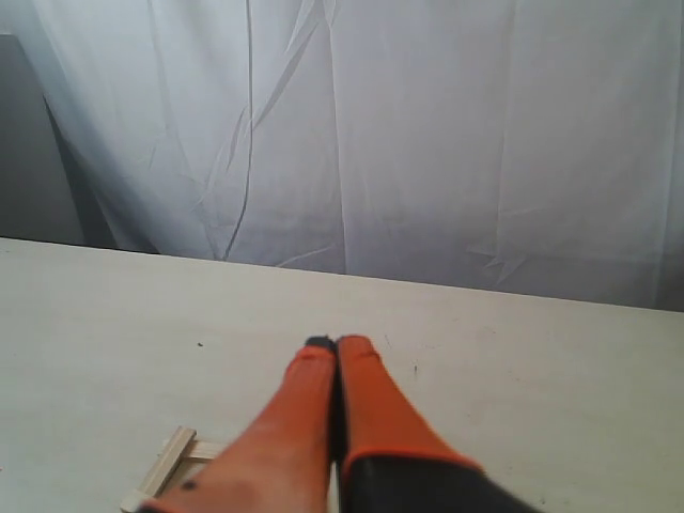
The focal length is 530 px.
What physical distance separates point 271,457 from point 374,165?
0.765 m

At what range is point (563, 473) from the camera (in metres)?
0.466

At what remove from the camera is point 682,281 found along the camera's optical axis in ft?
2.444

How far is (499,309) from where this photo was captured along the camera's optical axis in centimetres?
69.3

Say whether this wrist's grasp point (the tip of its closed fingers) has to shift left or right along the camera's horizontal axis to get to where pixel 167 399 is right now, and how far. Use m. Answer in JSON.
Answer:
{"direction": "left", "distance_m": 0.185}

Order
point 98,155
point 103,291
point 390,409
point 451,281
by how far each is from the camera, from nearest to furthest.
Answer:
point 390,409, point 103,291, point 451,281, point 98,155

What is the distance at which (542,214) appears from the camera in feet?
2.514

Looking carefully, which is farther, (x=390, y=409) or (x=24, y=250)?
(x=24, y=250)

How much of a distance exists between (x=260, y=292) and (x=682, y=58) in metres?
0.609

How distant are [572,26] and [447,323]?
39.6 centimetres

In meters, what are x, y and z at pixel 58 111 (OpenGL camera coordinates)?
(-0.525, 0.228, -0.989)

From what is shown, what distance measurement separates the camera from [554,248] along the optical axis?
0.784 m

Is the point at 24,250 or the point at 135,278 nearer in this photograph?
the point at 135,278

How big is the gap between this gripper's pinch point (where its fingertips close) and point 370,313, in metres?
0.584

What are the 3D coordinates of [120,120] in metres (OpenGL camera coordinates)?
(-0.393, 0.204, -0.948)

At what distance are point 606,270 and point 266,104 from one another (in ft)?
1.871

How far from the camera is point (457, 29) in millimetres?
694

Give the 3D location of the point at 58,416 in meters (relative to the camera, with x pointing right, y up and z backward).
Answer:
(-0.293, -0.189, -0.551)

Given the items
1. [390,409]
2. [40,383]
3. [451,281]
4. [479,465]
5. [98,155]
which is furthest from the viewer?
[98,155]

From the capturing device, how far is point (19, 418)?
55.1cm

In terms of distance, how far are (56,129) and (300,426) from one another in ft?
3.674

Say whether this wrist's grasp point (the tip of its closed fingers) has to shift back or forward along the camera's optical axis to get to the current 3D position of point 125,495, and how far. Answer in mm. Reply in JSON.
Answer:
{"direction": "forward", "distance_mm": 341}

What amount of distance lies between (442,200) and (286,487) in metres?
0.767

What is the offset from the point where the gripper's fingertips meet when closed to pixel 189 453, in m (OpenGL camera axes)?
(-0.141, -0.174, -0.379)

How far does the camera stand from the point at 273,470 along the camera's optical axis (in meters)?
0.067

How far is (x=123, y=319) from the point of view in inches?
27.84

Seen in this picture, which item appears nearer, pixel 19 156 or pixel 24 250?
pixel 24 250
